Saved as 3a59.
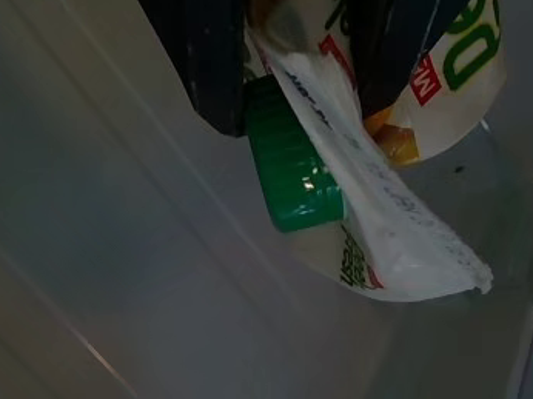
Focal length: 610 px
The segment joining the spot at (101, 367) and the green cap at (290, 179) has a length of 14 cm.
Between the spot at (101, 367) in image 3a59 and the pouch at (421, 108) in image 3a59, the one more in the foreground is the pouch at (421, 108) in image 3a59.
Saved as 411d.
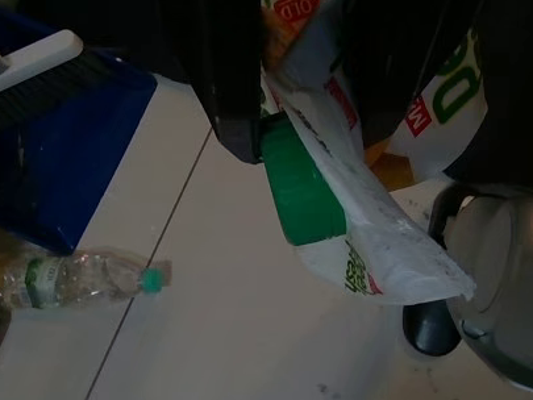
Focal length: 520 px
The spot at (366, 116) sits 8 cm from the camera.
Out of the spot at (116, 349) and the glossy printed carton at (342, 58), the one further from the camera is the spot at (116, 349).
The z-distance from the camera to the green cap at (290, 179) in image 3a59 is 10 cm.
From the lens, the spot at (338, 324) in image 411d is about 59 cm away.
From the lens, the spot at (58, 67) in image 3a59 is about 20 cm away.
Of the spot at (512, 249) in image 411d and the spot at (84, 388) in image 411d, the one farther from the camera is the spot at (84, 388) in image 411d.
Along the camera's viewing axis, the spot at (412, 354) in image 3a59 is 31 cm out.
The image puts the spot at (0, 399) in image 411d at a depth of 62 cm.
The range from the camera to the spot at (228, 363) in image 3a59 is 24 cm.
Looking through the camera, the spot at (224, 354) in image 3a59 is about 24 cm away.
